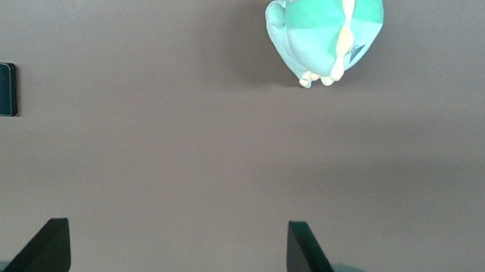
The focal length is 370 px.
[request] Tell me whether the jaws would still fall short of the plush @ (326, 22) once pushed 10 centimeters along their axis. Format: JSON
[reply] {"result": true}
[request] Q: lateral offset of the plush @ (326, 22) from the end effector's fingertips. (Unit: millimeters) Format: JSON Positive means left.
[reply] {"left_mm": -136}
